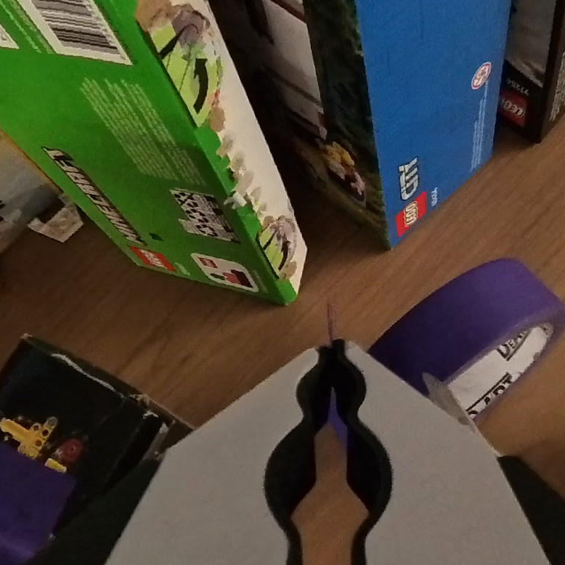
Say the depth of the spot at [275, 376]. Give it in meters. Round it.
0.12 meters

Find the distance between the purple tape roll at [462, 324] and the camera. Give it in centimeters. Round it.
17 centimeters

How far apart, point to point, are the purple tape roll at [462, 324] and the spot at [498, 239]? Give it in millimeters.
139 millimeters

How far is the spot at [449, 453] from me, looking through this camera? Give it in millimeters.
90 millimeters

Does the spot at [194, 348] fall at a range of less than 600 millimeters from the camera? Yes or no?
Yes

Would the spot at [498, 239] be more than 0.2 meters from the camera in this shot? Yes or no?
Yes

